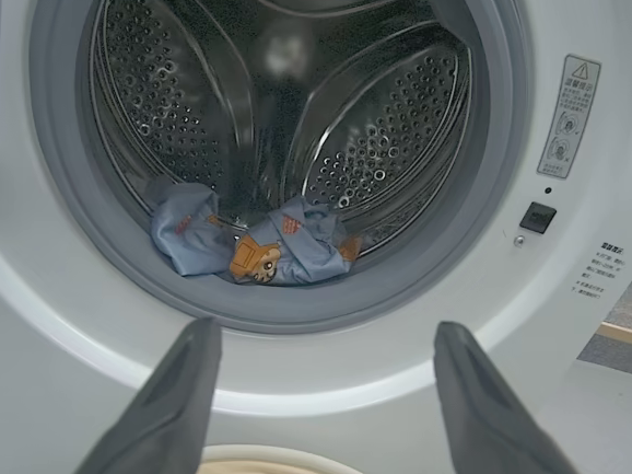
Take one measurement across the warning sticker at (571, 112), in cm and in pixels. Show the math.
True size ≈ 8.2 cm
Endpoints: (554, 178), (585, 59)
Size in the image = √((585 - 554)² + (178 - 59)²) = 123 px
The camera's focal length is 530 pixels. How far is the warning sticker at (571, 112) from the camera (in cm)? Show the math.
Distance = focal length · true size / size in the image = 530 · 8.2 / 123 = 35.3 cm
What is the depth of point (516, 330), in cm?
43.9
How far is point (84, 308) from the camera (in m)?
0.423
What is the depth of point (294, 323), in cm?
44.6
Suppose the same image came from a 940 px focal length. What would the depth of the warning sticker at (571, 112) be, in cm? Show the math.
Distance = focal length · true size / size in the image = 940 · 8.2 / 123 = 62.7 cm
